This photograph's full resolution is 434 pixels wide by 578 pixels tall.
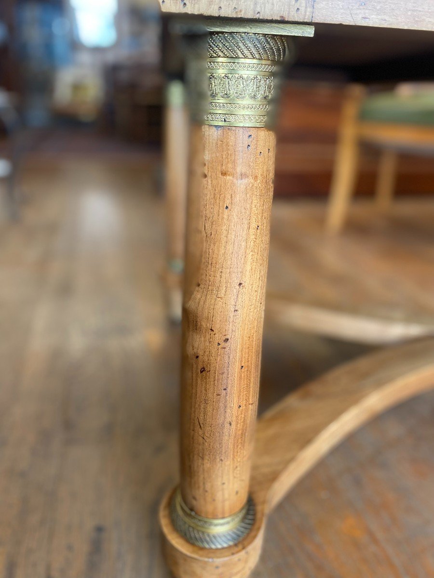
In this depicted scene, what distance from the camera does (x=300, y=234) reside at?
207cm

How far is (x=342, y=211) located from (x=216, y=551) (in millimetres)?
1845

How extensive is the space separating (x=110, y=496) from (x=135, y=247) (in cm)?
123

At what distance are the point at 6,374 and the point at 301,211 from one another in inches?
71.0

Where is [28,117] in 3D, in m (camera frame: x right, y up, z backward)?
(-2.42, 2.20, -6.55)

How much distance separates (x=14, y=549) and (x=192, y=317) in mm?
381

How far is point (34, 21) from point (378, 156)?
5.76 meters

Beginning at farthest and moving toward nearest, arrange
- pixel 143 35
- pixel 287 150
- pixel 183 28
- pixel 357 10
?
1. pixel 143 35
2. pixel 287 150
3. pixel 183 28
4. pixel 357 10

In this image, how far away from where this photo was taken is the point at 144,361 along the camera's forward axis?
104 cm

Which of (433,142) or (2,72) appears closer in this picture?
(433,142)

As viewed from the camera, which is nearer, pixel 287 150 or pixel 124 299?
pixel 124 299

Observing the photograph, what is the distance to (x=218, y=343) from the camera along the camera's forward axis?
17.1 inches

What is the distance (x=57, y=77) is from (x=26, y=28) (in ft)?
2.22

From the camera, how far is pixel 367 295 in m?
1.44

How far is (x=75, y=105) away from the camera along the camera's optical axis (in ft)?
22.2

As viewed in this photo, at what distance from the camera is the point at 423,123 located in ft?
5.60

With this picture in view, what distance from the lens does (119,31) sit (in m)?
7.07

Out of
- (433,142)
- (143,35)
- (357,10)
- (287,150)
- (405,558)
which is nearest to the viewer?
(357,10)

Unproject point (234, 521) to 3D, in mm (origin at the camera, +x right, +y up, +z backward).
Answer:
(17, -237, -518)

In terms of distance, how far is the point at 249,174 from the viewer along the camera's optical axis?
0.39m

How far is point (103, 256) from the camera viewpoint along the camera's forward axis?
1.72 meters

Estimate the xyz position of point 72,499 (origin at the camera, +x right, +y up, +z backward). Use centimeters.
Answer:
(-19, -28, -67)

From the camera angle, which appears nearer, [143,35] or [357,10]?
[357,10]
